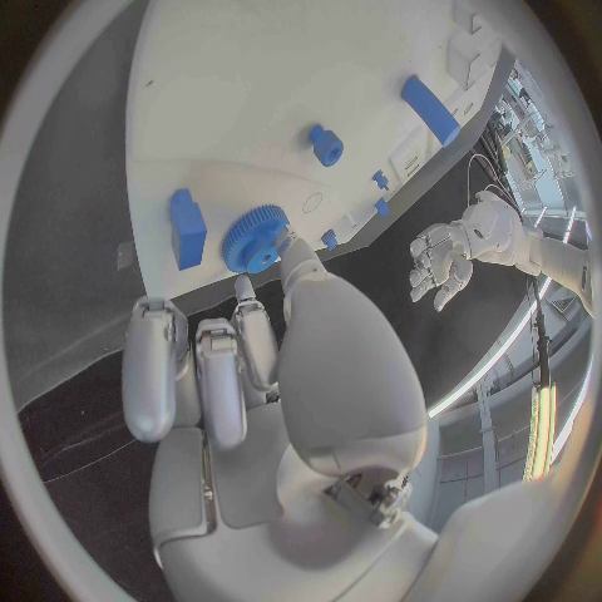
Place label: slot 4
[request] how far is the gear located at (256, 237) from the blue block located at (186, 228) in real life
[reply] 6.5 cm.
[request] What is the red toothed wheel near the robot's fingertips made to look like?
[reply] The toothed wheel near the fingertips is blue, not red, and it looks like a gear.
[request] How far back is the gear located at (256, 237) relative to the blue block located at (186, 228), as seen by the camera?
[reply] 6.1 cm.
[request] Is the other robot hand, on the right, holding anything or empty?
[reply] Empty
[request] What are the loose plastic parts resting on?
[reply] They are resting on a white board or panel.
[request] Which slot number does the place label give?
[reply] Slot 4
